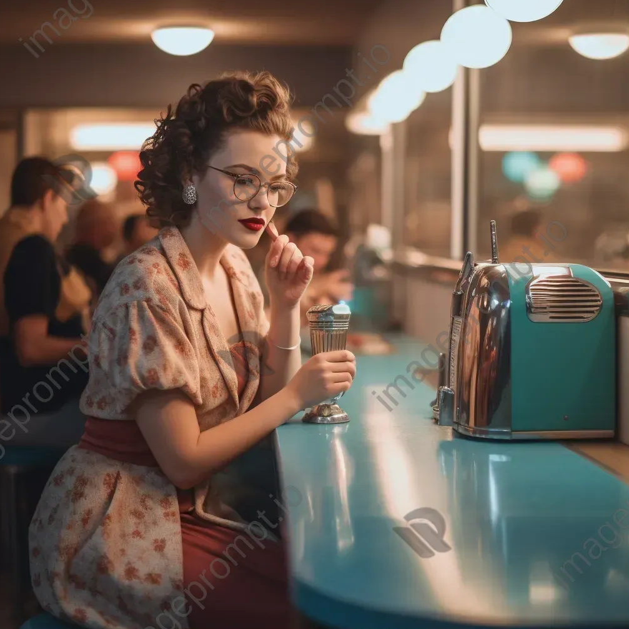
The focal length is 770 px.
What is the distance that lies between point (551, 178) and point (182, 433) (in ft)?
8.23

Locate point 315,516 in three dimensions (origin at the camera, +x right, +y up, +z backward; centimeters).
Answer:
(0, -22, -84)

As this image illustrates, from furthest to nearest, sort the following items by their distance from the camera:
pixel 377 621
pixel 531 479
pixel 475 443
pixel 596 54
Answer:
pixel 596 54 > pixel 475 443 > pixel 531 479 > pixel 377 621

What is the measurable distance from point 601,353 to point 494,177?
5.54 ft

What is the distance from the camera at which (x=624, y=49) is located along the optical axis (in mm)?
2121

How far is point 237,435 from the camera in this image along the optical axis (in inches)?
47.0

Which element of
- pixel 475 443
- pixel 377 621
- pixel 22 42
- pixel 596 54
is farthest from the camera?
pixel 22 42

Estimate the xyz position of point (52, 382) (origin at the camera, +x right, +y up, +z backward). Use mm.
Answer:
(-733, -190, -2159)

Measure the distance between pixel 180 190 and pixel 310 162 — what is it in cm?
550

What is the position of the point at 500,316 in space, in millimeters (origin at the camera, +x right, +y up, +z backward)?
(290, -4, -1205)

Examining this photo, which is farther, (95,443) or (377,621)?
(95,443)

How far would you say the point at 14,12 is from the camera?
5.94 meters

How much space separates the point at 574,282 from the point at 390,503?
0.54m

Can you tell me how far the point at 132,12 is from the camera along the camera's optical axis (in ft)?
19.6

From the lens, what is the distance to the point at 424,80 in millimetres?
2912

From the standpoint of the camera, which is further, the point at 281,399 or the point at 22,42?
the point at 22,42

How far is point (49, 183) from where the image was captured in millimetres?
2406

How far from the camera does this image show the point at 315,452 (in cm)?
114

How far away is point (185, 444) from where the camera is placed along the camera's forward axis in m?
1.14

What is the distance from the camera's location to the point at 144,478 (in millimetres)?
1194

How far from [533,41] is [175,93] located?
15.7 ft

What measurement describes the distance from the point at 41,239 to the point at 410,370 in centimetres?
113

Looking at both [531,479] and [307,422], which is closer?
[531,479]
